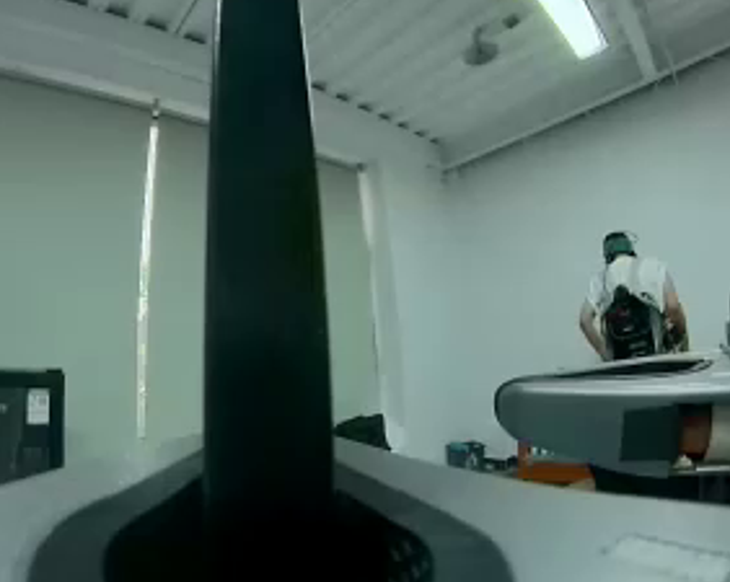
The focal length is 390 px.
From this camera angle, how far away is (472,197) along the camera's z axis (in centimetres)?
349.1

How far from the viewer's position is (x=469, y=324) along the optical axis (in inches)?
136.00

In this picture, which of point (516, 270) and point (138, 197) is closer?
point (138, 197)

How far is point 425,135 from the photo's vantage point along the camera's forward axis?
3.32 meters

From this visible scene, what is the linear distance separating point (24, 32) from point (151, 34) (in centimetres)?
68.4

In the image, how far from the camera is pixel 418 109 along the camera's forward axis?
2896 millimetres

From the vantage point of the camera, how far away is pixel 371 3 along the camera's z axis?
5.948 ft

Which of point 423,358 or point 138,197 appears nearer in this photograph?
point 138,197

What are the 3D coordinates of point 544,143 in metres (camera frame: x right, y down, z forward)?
(1.510, -1.147, 3.089)

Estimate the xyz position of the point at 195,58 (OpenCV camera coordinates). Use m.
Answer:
(-0.894, -1.317, 1.806)

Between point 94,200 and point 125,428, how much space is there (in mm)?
1149

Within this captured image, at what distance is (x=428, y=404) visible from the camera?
9.719ft

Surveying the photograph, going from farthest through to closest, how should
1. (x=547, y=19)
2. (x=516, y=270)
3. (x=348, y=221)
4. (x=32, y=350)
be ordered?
(x=516, y=270), (x=348, y=221), (x=547, y=19), (x=32, y=350)

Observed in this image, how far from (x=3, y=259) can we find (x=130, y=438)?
1.04m

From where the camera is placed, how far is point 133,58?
5.221ft

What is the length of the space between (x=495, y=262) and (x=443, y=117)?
4.116ft

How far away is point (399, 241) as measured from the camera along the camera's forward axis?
2.99m

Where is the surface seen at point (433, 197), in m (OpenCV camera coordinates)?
(0.617, -0.802, 3.453)

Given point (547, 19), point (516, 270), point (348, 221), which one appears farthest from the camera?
point (516, 270)

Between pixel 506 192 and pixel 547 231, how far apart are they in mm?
480

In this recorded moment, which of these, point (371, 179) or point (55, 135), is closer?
point (55, 135)

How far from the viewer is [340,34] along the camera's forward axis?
201.1cm

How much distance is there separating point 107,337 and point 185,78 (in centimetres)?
150.9
